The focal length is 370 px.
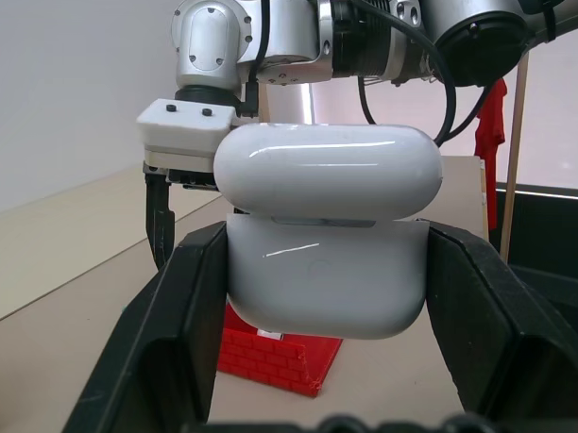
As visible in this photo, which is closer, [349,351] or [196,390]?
[196,390]

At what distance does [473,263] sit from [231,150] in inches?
2.12

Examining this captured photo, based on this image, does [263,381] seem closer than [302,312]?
No

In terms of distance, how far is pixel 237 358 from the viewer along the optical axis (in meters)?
0.219

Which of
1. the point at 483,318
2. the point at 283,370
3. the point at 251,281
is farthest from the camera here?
the point at 283,370

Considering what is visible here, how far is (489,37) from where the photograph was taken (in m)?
0.241

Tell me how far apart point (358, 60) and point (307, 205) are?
0.777 ft

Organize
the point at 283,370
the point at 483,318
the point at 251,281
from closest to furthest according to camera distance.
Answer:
the point at 483,318 < the point at 251,281 < the point at 283,370

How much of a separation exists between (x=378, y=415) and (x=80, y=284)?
1.021ft

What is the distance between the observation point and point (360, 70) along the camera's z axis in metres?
0.289

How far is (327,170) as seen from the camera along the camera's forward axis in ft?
0.253

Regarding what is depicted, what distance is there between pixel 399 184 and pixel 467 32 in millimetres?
221

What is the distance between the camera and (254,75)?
0.896 ft

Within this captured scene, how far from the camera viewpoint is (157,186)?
0.236m

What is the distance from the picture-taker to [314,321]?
3.48 inches

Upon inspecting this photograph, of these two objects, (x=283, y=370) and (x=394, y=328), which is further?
(x=283, y=370)

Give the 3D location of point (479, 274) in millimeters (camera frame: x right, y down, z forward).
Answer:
(35, 11, 69)

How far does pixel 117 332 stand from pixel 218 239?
32mm

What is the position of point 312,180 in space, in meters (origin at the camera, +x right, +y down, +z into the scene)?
(0.005, -0.008, 0.078)

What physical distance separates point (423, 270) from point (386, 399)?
13.4 centimetres

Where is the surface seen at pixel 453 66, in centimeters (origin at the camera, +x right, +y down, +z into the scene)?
(11.6, -10.6, 26.0)

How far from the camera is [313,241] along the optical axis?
89 mm

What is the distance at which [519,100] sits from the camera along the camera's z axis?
2.479ft
